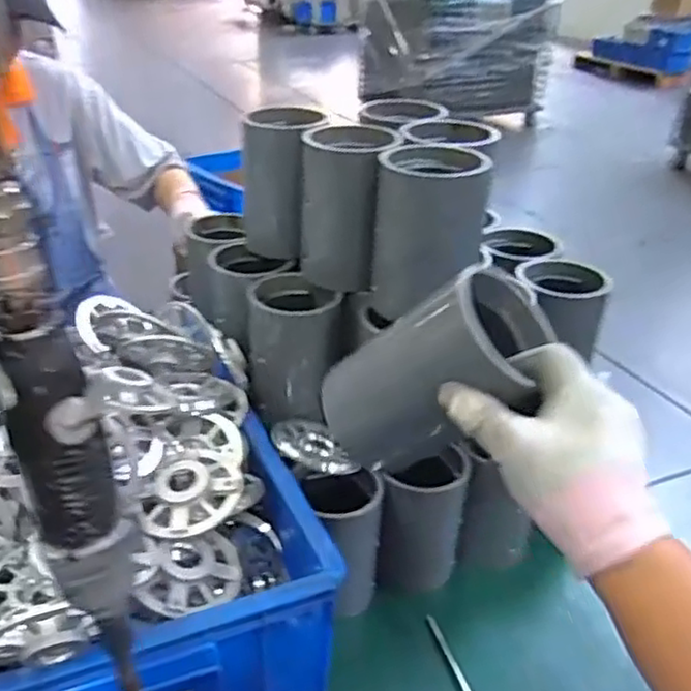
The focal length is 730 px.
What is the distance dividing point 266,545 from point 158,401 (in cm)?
14.2

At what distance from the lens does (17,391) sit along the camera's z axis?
260mm

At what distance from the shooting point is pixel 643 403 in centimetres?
227.9

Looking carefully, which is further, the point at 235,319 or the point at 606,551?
the point at 235,319

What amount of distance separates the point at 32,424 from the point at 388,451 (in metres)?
0.246

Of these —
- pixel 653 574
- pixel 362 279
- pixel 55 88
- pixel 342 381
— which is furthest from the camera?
pixel 55 88

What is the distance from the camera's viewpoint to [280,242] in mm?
684

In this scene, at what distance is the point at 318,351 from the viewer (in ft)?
2.105

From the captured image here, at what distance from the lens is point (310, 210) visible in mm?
630

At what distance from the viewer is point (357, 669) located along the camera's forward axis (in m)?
0.605

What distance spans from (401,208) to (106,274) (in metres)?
0.914

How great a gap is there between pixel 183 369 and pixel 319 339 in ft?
0.401

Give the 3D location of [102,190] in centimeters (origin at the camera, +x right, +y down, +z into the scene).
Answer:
(-43.8, -27.9, 129.1)

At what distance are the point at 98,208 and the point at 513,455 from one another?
3.671 feet

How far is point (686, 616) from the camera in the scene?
34.3 cm

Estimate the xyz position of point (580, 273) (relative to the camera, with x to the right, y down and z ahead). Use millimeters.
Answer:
(213, -65, 688)

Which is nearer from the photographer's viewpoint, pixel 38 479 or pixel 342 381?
pixel 38 479

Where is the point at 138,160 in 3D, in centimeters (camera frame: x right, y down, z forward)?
(-34.6, -30.7, 119.8)

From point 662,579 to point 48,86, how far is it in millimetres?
1107

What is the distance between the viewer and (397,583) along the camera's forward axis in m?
0.652

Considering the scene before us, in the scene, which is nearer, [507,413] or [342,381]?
[507,413]

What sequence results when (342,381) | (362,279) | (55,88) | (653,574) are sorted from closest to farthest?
(653,574) → (342,381) → (362,279) → (55,88)

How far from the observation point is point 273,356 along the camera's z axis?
0.643 m
